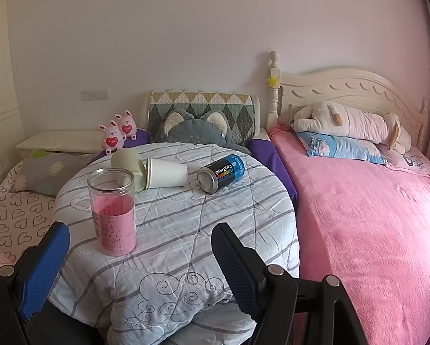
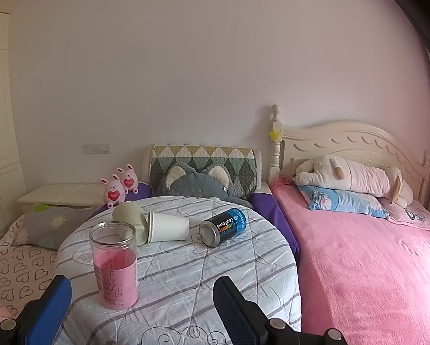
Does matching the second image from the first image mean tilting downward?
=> no
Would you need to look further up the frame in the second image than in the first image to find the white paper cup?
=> no
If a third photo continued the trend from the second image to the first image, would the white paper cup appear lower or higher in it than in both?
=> higher
